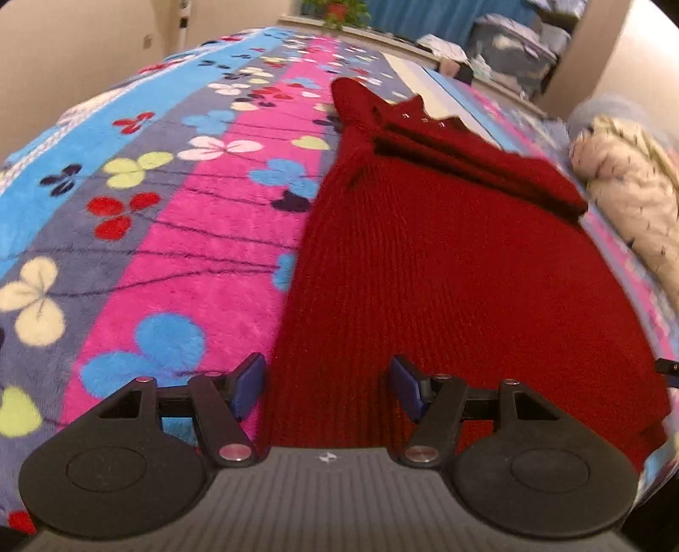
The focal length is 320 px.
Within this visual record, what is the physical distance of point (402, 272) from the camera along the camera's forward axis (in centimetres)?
22.0

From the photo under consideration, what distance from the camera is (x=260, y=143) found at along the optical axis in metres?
0.314

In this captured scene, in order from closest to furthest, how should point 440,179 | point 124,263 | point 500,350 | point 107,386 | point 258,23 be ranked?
point 107,386, point 124,263, point 500,350, point 440,179, point 258,23

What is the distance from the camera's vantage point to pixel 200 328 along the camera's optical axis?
0.537 feet

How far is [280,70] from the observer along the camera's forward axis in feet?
1.832

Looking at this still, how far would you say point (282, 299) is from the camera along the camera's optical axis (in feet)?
0.630

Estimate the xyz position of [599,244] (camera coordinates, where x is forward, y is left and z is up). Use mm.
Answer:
(460, -540, 79)

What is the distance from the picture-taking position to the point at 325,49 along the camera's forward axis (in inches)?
34.41

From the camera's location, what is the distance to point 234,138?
1.014 ft

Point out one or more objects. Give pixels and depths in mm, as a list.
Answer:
- dark red ribbed knit sweater (445, 272): 234 mm
- plush fleece blanket (178, 238): 199 mm

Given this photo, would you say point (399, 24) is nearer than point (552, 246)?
No

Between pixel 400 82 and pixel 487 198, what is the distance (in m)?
0.643

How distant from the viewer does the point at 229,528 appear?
38 millimetres

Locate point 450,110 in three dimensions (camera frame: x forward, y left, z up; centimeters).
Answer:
(70.4, -31.7, 46.0)

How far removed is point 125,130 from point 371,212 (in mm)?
295

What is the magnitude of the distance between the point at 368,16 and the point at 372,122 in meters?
2.020

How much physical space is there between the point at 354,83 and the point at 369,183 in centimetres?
24.7

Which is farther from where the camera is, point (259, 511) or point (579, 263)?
point (579, 263)
